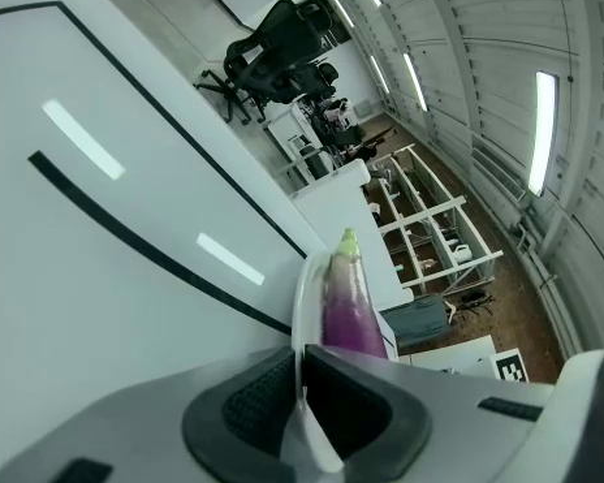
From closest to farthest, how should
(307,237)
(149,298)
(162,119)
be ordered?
(149,298)
(162,119)
(307,237)

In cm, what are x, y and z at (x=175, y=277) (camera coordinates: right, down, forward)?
(-5.7, 1.6, 7.8)

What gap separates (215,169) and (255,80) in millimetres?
1591

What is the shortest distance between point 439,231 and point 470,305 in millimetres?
954

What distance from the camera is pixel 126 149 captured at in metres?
0.07

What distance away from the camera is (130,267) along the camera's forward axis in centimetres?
6.3

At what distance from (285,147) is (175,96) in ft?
7.58

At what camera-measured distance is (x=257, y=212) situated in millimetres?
147

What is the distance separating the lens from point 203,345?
0.08 meters

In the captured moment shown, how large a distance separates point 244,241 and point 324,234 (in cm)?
18.3

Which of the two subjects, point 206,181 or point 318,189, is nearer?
point 206,181

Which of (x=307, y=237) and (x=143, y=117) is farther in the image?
(x=307, y=237)

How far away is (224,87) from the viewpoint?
1.38 metres

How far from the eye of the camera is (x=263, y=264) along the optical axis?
13.4 cm

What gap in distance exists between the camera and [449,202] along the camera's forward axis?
7.380ft

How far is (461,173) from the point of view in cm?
294.7

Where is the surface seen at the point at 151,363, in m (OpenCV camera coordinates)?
(-0.058, 0.047, 0.057)

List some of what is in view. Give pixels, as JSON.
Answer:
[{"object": "eggplant", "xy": [348, 310]}]
